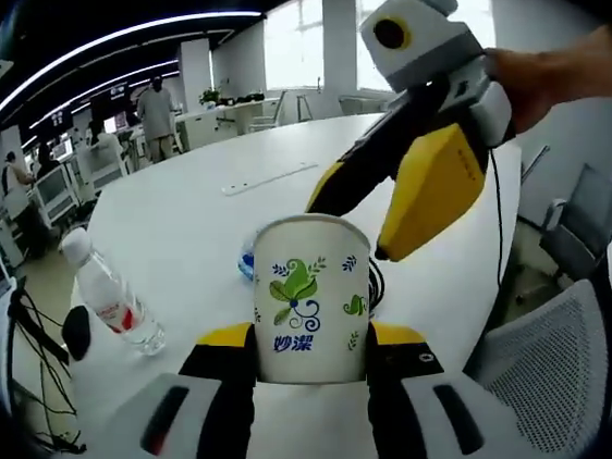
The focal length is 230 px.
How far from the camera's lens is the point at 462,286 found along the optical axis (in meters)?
0.282

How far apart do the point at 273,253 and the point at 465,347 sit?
0.887 ft

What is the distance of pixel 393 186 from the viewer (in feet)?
1.780

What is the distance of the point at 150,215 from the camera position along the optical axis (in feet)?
1.599

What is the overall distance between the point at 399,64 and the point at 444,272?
0.306 metres

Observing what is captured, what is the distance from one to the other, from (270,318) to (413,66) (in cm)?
17.0

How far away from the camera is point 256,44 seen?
360.7 cm

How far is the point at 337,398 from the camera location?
0.187 meters

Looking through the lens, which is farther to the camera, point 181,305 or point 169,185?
point 169,185

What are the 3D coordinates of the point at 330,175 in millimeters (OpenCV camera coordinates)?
(16, -36, 149)

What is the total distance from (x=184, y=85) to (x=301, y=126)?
5008mm

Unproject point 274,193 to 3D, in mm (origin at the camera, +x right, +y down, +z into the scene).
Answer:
(-73, -86, 535)

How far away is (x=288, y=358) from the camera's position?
0.082 meters

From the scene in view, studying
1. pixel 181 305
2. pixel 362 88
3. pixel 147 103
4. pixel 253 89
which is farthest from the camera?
pixel 253 89

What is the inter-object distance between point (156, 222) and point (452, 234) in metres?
0.645

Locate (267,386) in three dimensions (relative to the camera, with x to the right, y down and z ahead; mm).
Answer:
(-42, 167, 200)

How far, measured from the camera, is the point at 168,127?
2144 millimetres

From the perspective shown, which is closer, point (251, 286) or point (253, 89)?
point (251, 286)

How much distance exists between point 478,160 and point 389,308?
0.818 feet

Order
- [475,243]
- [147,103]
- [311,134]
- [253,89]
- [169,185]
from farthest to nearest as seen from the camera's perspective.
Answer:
[253,89]
[147,103]
[311,134]
[169,185]
[475,243]

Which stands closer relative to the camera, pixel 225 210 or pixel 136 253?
pixel 136 253

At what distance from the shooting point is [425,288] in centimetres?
29.0

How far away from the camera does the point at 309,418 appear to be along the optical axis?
17.0cm
